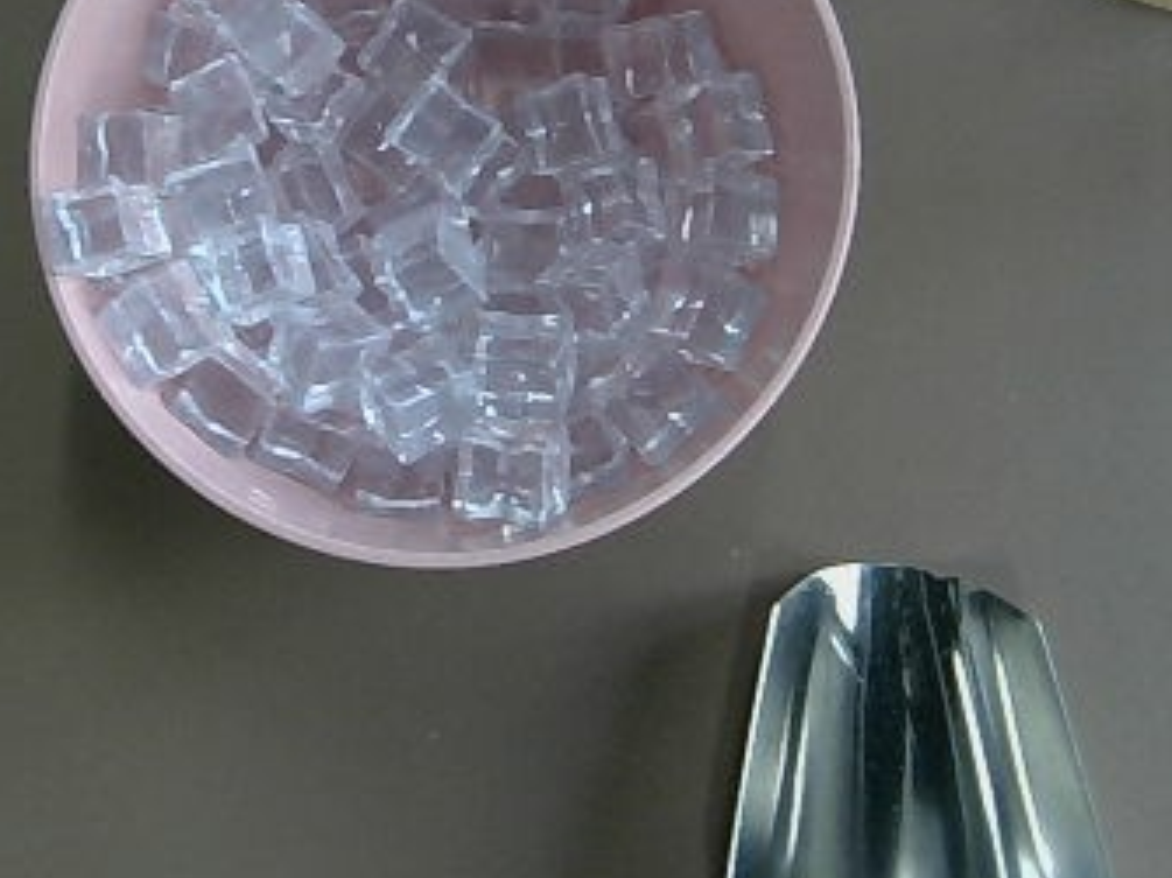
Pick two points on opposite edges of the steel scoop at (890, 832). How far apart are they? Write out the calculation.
Physical span ≈ 9.1 cm
Opposite edges: (736, 832), (1096, 832)
Span in the image = 1096 − 736 = 360 px
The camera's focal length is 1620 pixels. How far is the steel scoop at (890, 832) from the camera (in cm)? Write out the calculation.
Depth = focal length × physical span / span in the image = 1620 × 9.1 / 360 = 41.0 cm
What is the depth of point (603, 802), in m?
0.447
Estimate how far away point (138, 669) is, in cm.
46.9
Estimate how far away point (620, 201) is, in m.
0.427
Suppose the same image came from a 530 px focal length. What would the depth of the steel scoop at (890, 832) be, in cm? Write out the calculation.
Depth = focal length × physical span / span in the image = 530 × 9.1 / 360 = 13.4 cm
